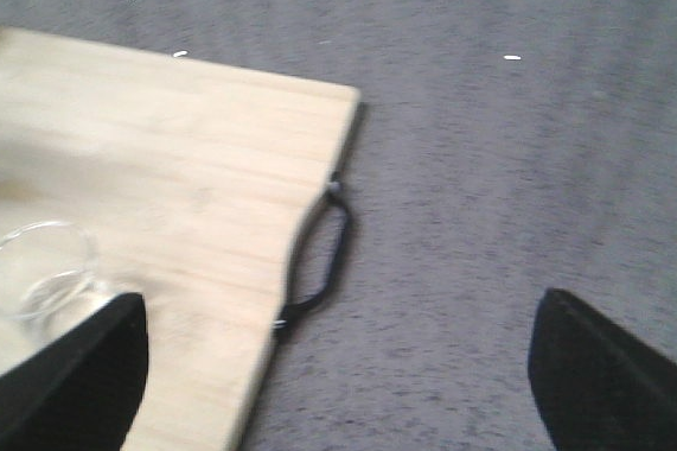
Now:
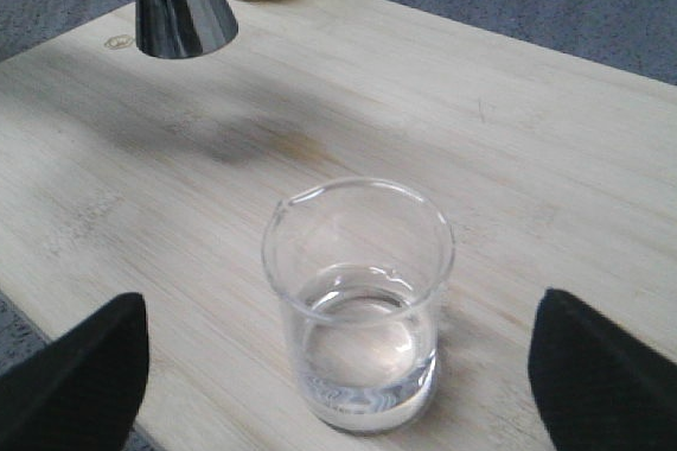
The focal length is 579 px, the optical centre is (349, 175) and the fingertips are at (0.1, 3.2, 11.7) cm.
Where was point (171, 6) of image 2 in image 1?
out of view
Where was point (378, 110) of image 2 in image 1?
[74, 143]
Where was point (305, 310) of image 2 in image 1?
[32, 313]
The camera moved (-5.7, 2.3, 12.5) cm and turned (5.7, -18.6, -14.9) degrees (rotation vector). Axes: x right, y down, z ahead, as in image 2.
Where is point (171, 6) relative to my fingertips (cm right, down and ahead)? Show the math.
Match in image 1: out of view, so can't triangulate
Depth ~ 21.7 cm
Right of the camera = (x - centre x) * depth / focal length = (171 - 349) * 21.7 / 579 = -6.7 cm
Down from the camera = (y - centre y) * depth / focal length = (6 - 175) * 21.7 / 579 = -6.3 cm
Offset = (right, down, depth) - fingertips = (-6.7, -6.3, 21.7) - (0.1, 3.2, 11.7) = (-6.8, -9.5, 10.0) cm
Between the fingers? no
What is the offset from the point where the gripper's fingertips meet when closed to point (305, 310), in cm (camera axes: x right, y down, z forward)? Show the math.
Match in image 1: (32, 313)
Lens distortion: small
Corrected for the turn = (32, 313) rotated by (-5.7, 18.6, 14.9) degrees = (212, 299)
Parallax in x = 212 - 305 = -93 px
Pixels from centre = 212 - 349 = -137 px
Depth = (focal length * move right - pixels from centre * move ahead) / parallax = (579 * (-5.7) - (-137) * 12.5) / (-93) = (-3300.3 - (-1712.5)) / (-93) = -1587.8 / (-93) = 17.1 cm
Right of the camera = (x - centre x) * depth / focal length = (305 - 349) * 17.1 / 579 = -1.3 cm
Down from the camera = (y - centre y) * depth / focal length = (310 - 175) * 17.1 / 579 = 4.0 cm
Offset = (right, down, depth) - fingertips = (-1.3, 4.0, 17.1) - (0.1, 3.2, 11.7) = (-1.4, 0.8, 5.4) cm
Between the fingers? no
